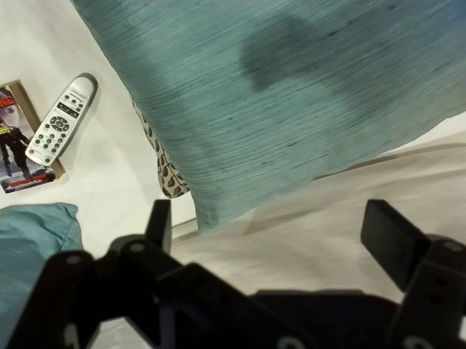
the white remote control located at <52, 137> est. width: 0.048 m.
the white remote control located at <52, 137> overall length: 0.172 m.
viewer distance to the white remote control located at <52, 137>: 0.582 m.
